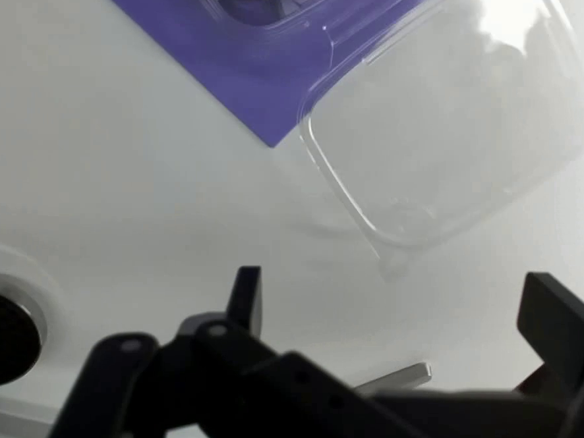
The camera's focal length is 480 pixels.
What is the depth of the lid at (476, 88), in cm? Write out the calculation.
Actual size ≈ 20.9 cm
Endpoints: (329, 183), (569, 29)
Size in pixels = sqrt((569 - 329)^2 + (183 - 29)^2) = 285 px
Distance from the camera = focal length * actual size / size in pixels = 480 * 20.9 / 285 = 35.2 cm
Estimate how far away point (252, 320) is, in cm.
12.8
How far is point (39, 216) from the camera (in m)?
0.342
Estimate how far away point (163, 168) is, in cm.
34.3
